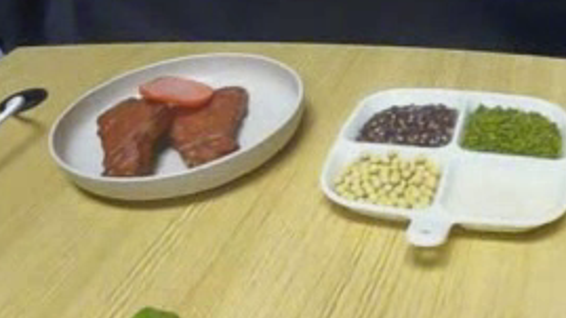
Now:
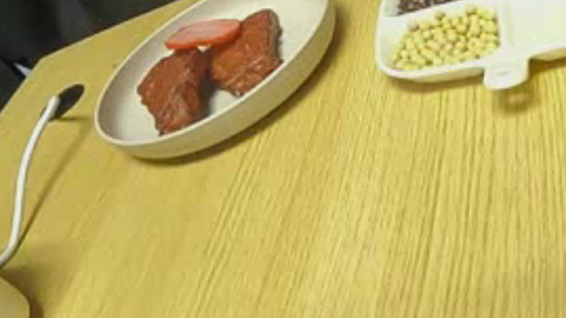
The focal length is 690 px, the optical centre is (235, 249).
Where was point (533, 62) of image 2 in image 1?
[455, 227]
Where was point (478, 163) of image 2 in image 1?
[374, 301]
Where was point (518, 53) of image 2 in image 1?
[446, 215]
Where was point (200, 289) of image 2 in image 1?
out of view
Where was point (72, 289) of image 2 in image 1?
out of view
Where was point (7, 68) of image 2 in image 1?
out of view
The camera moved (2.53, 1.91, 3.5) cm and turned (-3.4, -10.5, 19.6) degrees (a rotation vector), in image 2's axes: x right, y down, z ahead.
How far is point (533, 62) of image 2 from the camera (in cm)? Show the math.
Same point in image 1: (455, 227)
Lens distortion: too large to triangulate
Depth ≈ 33.4 cm
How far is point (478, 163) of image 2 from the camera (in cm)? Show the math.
Same point in image 1: (374, 301)
Lens distortion: too large to triangulate
Depth ≈ 31.6 cm
